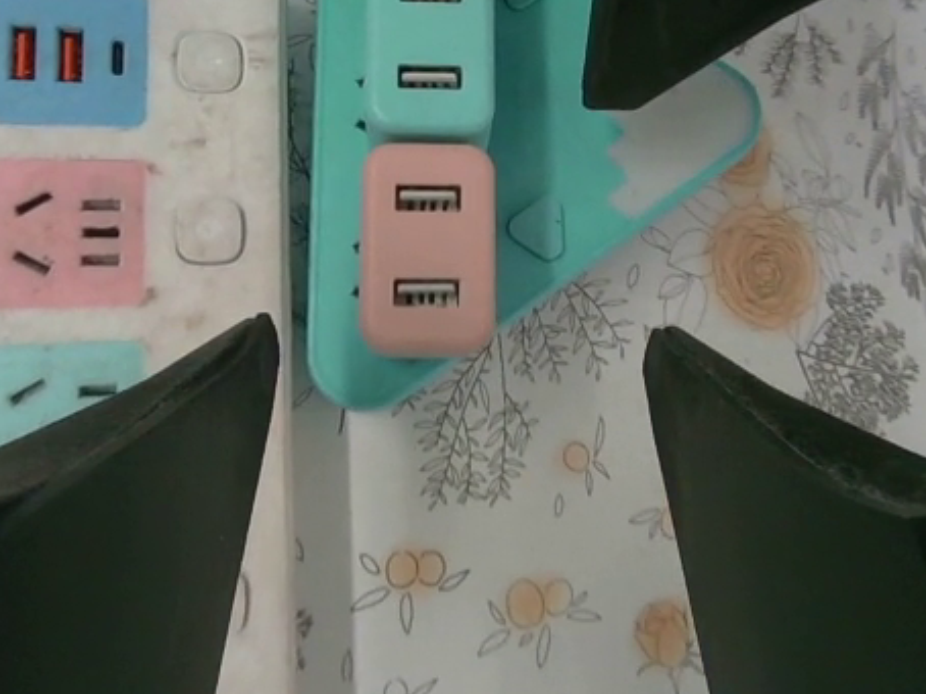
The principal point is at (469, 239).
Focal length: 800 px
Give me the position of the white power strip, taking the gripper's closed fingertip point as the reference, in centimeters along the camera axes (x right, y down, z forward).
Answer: (-8.1, -2.9, 3.4)
